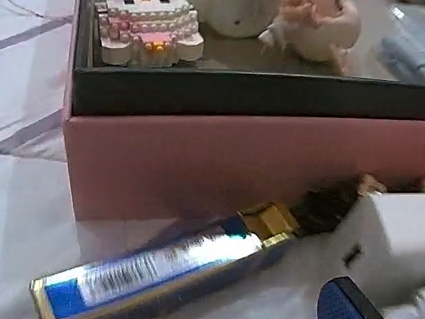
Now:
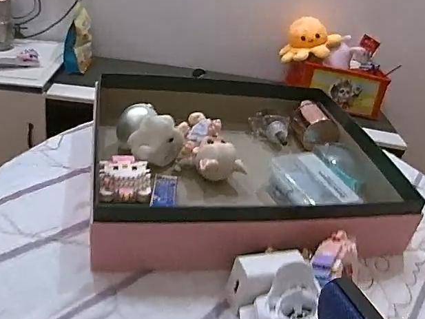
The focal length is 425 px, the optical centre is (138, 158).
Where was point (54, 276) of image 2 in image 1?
out of view
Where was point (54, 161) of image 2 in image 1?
[21, 8]
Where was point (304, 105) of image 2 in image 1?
out of view
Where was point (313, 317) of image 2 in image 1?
out of view
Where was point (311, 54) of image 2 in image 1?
out of view
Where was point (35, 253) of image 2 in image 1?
out of view
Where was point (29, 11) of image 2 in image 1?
out of view
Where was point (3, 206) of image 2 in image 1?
out of view
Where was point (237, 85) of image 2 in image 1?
out of view
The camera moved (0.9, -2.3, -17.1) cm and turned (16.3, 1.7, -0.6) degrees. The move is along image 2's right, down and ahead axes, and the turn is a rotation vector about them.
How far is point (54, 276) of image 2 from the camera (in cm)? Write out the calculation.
Match in image 1: out of view, so can't triangulate
Depth: about 29.0 cm
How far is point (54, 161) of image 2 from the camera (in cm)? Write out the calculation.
Match in image 1: (21, 8)
Lens distortion: too large to triangulate
Depth: about 41.1 cm
